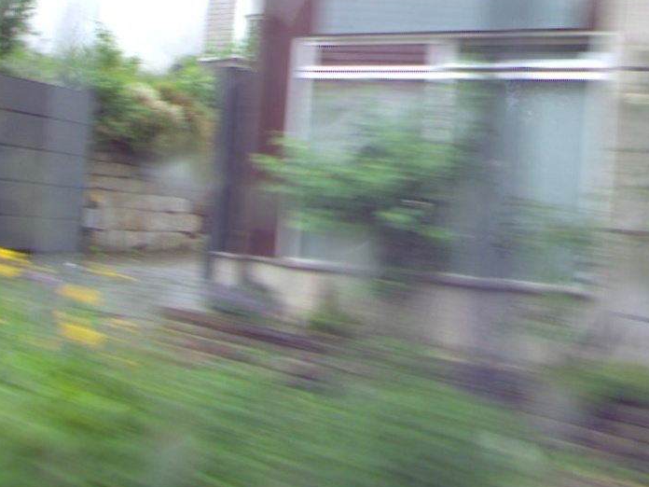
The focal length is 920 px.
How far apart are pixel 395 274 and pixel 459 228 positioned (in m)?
0.66

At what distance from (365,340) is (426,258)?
0.77 meters

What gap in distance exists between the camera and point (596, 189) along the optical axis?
597cm

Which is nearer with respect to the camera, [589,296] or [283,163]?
[589,296]

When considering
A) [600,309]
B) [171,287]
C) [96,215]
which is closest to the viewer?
[600,309]

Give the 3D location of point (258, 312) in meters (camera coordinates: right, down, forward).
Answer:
(-0.49, 0.50, 7.03)

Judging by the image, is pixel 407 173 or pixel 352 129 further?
pixel 352 129

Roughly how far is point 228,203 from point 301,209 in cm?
238

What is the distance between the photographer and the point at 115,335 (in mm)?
7969

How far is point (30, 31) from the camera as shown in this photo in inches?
628

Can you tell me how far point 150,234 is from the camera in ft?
48.1

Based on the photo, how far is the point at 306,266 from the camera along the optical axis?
24.8 ft

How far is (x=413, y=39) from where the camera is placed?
711cm

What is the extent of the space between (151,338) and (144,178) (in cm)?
696

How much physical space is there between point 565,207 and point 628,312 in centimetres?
97

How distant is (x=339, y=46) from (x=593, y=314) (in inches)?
116

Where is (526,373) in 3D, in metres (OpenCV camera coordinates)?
(1.38, 0.85, 6.23)

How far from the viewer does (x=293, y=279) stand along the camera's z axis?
24.6 feet

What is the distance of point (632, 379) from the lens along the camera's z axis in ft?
17.9

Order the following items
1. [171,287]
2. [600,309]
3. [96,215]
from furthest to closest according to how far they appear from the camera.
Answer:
1. [96,215]
2. [171,287]
3. [600,309]

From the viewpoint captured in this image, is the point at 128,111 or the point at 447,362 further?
the point at 128,111

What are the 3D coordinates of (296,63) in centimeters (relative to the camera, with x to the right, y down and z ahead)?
(-22, -143, 759)

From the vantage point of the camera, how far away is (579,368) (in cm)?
584
